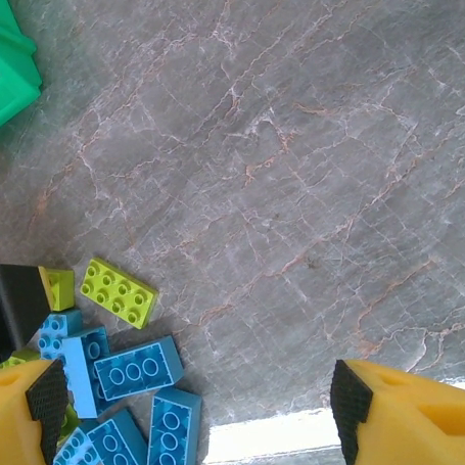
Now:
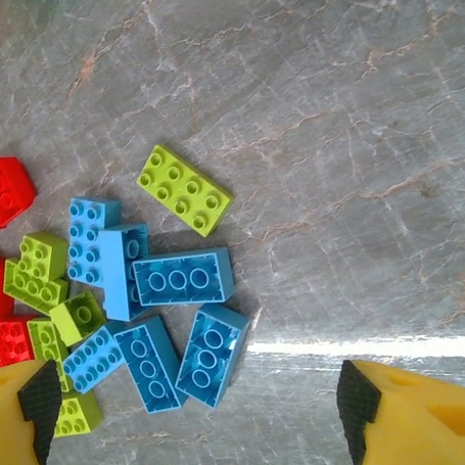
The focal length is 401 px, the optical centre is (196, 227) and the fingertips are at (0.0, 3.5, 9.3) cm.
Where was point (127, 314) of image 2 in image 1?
[94, 411]
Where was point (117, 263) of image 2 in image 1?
[80, 365]
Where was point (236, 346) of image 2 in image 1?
[192, 424]
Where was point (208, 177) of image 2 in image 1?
[141, 278]
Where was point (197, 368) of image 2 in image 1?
[163, 452]
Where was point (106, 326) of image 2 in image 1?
[80, 427]
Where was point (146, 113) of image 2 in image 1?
[92, 234]
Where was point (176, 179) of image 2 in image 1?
[109, 284]
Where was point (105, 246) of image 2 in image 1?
[69, 352]
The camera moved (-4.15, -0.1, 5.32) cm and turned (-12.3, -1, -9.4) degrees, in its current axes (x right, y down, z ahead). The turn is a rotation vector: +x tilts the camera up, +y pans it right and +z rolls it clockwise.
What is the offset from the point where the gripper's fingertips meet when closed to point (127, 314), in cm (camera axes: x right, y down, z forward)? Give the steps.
Same point in image 1: (94, 411)
Lens distortion: small
Corrected for the turn = (94, 411) rotated by (12.3, 1, 9.4) degrees = (88, 298)
Shift in x = 88 - 127 = -39 px
Pixels from centre = 88 - 196 = -108 px
Depth = (focal length × move right - pixels from centre × move ahead) / shift = (401 × (-4.15) - (-108) × 5.32) / (-39) = (-1664.15 - (-574.56)) / (-39) = -1089.59 / (-39) = 27.9 cm
Right of the camera = (x - centre x) × depth / focal length = (127 - 196) × 27.9 / 401 = -4.8 cm
Down from the camera = (y - centre y) × depth / focal length = (314 - 227) × 27.9 / 401 = 6.1 cm
From the fingertips = (right, down, depth) - fingertips = (-4.8, 6.1, 27.9) - (0.0, 3.5, 9.3) = (-4.8, 2.6, 18.6) cm
Between the fingers? no
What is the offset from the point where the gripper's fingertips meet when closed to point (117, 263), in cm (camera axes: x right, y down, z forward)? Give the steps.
Same point in image 1: (80, 365)
Lens distortion: small
Corrected for the turn = (80, 365) rotated by (12.3, 1, 9.4) degrees = (79, 255)
Shift in x = 79 - 117 = -38 px
Pixels from centre = 79 - 196 = -117 px
Depth = (focal length × move right - pixels from centre × move ahead) / shift = (401 × (-4.15) - (-117) × 5.32) / (-38) = (-1664.15 - (-622.44)) / (-38) = -1041.71 / (-38) = 27.4 cm
Right of the camera = (x - centre x) × depth / focal length = (117 - 196) × 27.4 / 401 = -5.4 cm
Down from the camera = (y - centre y) × depth / focal length = (263 - 227) × 27.4 / 401 = 2.5 cm
From the fingertips = (right, down, depth) - fingertips = (-5.4, 2.5, 27.4) - (0.0, 3.5, 9.3) = (-5.4, -1.0, 18.1) cm
Between the fingers? no
